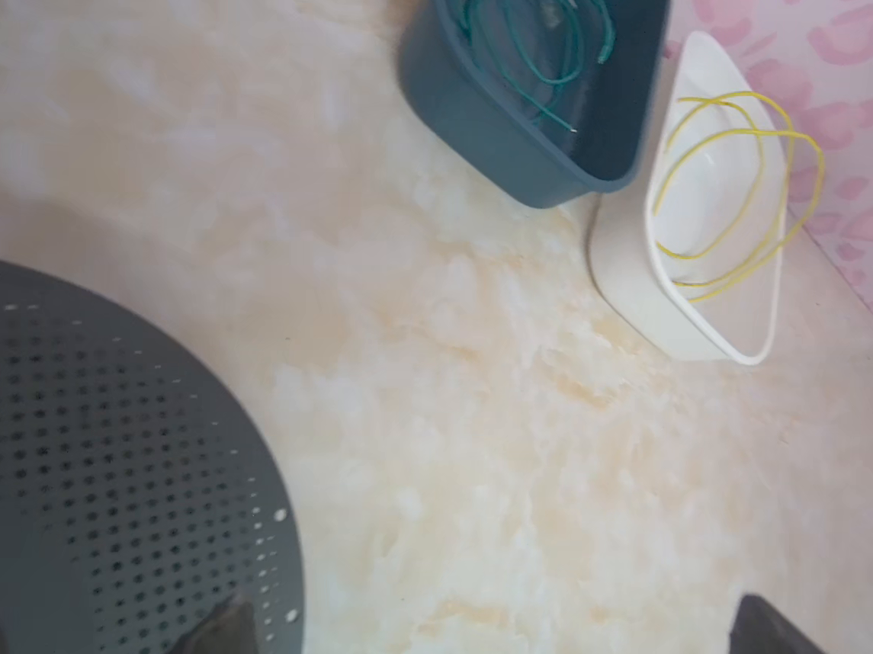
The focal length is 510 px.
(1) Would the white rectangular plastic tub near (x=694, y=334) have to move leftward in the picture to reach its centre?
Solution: Yes.
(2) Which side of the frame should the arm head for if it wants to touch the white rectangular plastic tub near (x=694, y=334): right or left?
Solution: Right.
